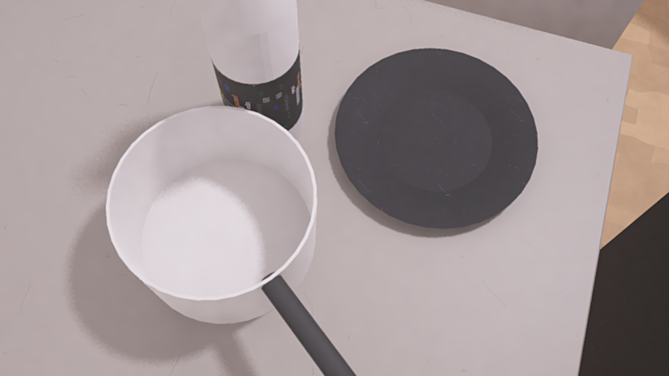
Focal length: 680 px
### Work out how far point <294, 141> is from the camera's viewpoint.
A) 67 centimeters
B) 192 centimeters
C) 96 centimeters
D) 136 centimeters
A

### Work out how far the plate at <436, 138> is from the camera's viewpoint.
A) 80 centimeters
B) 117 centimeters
A

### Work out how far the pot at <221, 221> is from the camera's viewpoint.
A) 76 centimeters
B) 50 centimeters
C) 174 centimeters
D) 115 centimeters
A

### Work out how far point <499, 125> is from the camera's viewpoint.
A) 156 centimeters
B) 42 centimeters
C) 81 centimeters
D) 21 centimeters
C

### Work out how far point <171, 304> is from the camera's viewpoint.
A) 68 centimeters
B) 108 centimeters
A

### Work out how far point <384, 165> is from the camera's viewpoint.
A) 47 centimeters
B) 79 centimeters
B

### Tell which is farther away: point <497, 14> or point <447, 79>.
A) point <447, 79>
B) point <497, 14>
B

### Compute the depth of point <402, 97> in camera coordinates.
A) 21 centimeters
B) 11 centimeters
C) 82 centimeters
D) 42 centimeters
C

